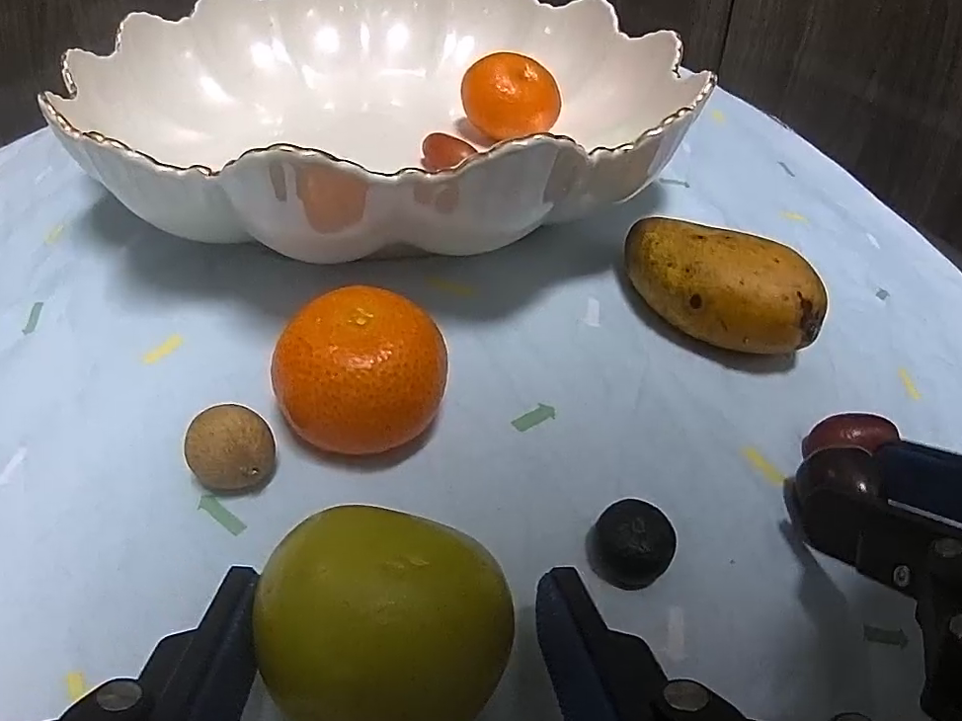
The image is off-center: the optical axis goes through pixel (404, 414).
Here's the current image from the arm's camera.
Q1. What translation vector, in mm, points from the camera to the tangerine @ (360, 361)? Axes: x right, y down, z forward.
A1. (-9, -15, 141)

